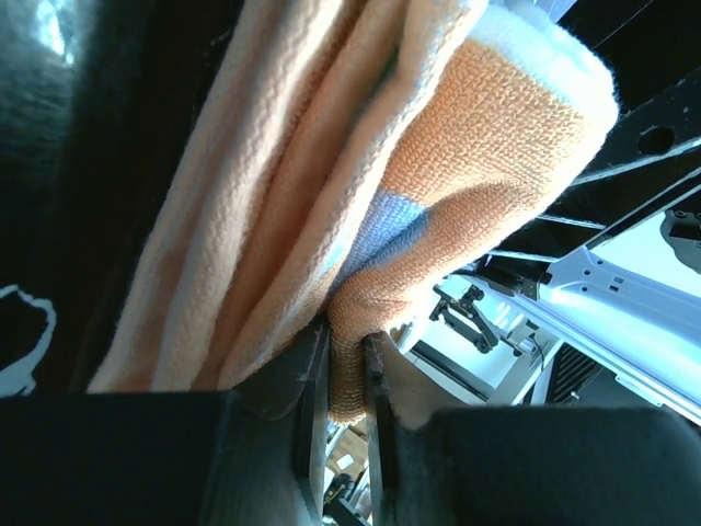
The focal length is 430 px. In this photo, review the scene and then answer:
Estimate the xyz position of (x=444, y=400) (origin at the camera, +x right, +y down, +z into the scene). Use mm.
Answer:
(16, 23, 74)

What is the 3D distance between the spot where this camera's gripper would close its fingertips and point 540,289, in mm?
410

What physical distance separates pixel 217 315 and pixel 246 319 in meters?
0.011

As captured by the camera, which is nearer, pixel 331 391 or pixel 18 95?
pixel 18 95

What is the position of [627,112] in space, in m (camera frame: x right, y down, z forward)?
(0.081, -0.045, 0.124)

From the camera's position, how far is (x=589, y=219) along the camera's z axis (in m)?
0.161

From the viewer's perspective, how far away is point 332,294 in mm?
126

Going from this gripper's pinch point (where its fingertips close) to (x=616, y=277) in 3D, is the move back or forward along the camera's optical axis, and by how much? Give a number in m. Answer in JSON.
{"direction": "forward", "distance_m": 0.322}

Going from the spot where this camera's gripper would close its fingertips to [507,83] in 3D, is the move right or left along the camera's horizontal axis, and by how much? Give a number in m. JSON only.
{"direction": "right", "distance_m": 0.034}

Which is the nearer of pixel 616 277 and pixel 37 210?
pixel 37 210

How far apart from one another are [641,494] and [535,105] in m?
0.080

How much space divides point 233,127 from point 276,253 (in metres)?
0.032

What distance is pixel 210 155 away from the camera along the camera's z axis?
7.8 cm

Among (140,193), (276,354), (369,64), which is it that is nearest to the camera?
(140,193)

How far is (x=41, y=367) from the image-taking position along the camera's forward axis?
6.2 centimetres

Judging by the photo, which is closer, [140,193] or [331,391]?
[140,193]

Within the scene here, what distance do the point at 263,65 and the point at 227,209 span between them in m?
0.027

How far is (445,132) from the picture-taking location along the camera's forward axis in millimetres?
94

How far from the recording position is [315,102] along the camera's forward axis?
0.087m

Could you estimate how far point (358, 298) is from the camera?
4.78 inches

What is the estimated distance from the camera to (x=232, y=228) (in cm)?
8.6

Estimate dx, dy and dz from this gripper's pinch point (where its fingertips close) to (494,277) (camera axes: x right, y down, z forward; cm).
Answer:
(17.1, -0.6, 35.7)

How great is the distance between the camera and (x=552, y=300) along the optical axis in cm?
49.8

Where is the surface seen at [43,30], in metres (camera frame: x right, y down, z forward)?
(-0.028, -0.021, 0.038)

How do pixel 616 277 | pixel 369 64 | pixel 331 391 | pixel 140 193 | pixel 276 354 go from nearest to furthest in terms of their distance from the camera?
pixel 140 193, pixel 369 64, pixel 276 354, pixel 331 391, pixel 616 277

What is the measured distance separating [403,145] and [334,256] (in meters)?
0.031

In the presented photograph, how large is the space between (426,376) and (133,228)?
0.204 feet
